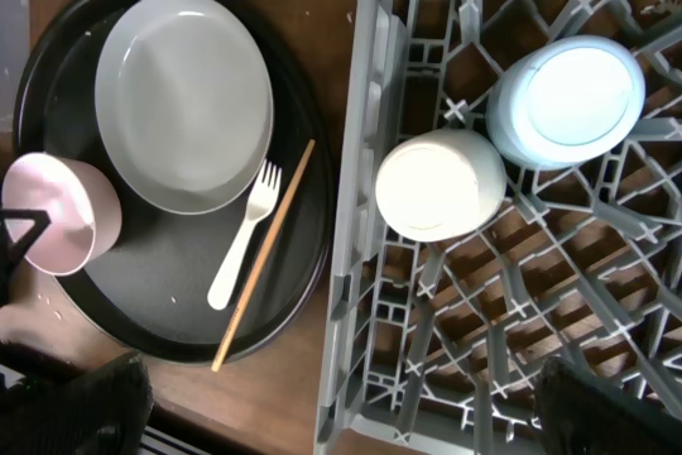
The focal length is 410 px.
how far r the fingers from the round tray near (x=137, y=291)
41.5 cm

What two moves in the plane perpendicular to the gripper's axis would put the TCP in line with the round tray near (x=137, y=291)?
left by 22.5 cm, down by 17.7 cm

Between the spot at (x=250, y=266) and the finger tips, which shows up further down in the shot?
the finger tips

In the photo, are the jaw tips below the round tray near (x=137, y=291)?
yes

